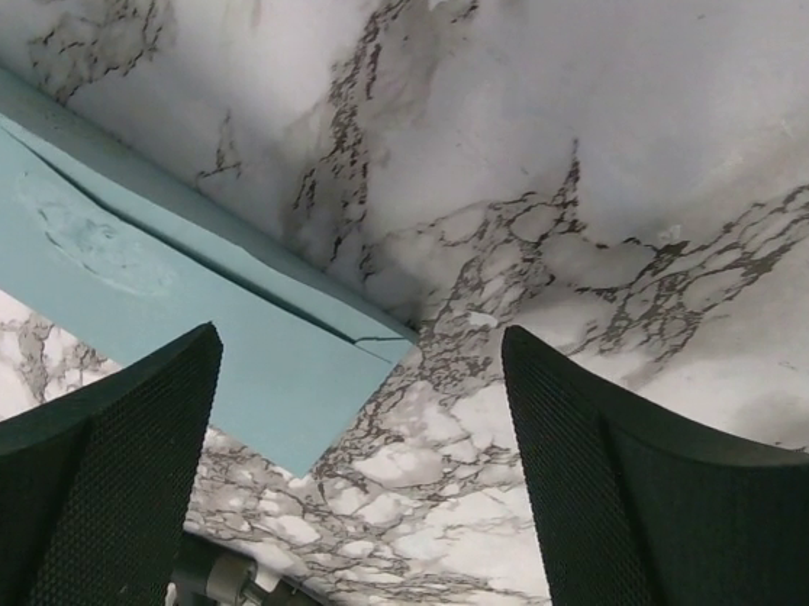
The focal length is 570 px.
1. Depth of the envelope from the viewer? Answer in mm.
200
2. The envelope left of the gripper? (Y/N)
Y
